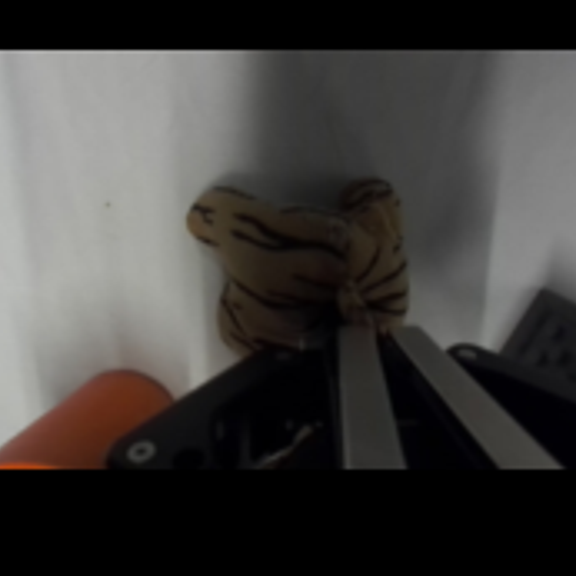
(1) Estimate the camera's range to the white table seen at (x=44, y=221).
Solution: 7.5 inches
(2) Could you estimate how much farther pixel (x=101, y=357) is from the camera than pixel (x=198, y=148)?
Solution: 1.2 inches
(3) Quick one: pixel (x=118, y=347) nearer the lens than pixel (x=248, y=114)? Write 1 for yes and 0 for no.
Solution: 0
